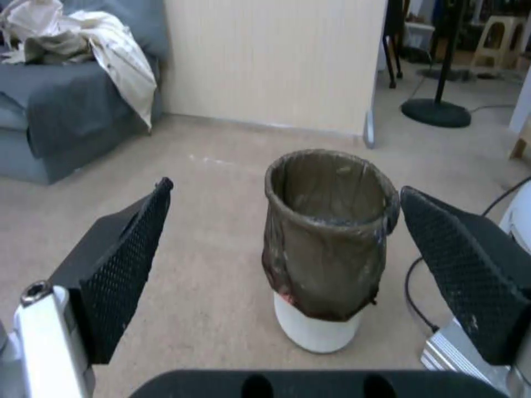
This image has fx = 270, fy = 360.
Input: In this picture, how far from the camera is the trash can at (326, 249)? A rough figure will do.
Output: Roughly 46 centimeters.
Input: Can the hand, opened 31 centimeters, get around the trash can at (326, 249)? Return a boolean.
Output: True
